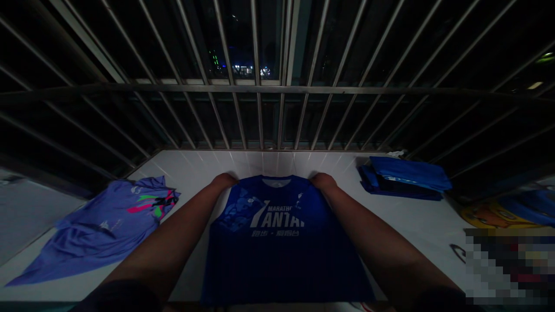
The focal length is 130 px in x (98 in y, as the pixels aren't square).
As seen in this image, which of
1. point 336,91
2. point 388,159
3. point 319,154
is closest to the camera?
point 336,91

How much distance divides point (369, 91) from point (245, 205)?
76.4 centimetres

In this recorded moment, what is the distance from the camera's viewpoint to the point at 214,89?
530 millimetres

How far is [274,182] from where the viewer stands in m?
0.608

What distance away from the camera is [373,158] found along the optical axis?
0.614m

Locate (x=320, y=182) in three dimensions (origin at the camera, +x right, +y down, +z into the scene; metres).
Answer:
(0.176, 0.152, 0.502)

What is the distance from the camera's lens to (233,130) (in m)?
0.900

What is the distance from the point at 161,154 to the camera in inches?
31.64

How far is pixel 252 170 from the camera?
1004mm

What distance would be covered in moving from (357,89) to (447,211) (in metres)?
0.821

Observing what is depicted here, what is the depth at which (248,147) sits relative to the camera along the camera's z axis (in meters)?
0.844

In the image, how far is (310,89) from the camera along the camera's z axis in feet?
1.741

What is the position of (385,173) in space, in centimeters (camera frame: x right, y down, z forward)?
(45.5, 11.7, 54.6)

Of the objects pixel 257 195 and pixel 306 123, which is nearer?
pixel 257 195

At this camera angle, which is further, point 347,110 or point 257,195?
point 347,110

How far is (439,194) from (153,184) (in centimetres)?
119.4

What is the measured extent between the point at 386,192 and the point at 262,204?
1.698 feet

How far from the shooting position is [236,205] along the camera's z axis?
50.7cm

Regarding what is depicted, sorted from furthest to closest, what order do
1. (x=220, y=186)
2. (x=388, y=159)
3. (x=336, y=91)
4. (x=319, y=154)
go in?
(x=319, y=154) → (x=388, y=159) → (x=336, y=91) → (x=220, y=186)

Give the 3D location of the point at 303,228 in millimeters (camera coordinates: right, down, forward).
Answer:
(99, 333, 441)

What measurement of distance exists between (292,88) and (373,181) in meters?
0.604

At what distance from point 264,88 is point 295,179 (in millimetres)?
525

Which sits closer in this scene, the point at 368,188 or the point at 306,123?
the point at 368,188
